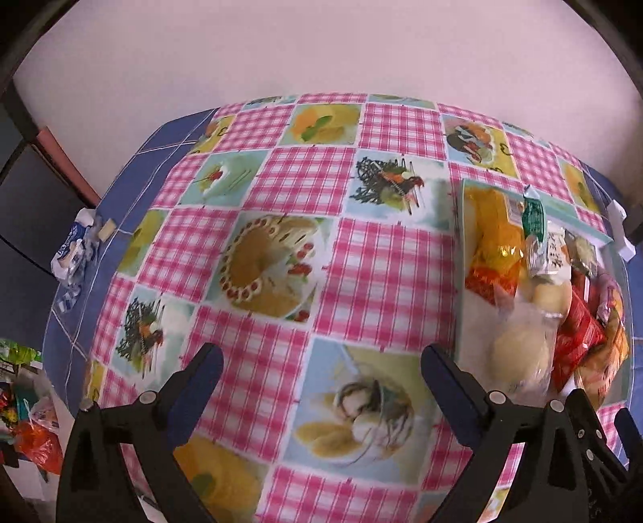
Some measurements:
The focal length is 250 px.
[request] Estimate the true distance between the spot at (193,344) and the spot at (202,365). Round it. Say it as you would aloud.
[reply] fifteen centimetres
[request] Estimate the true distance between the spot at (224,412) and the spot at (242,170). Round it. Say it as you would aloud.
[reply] thirty centimetres
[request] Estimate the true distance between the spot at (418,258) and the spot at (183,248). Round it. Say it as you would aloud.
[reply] twenty-six centimetres
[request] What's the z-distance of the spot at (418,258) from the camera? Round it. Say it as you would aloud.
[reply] twenty-two centimetres
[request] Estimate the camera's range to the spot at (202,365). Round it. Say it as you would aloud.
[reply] nine centimetres
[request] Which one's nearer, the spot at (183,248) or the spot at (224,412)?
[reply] the spot at (224,412)
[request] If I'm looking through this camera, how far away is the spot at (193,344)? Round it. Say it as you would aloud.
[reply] twenty-one centimetres
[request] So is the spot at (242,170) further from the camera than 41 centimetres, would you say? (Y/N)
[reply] N
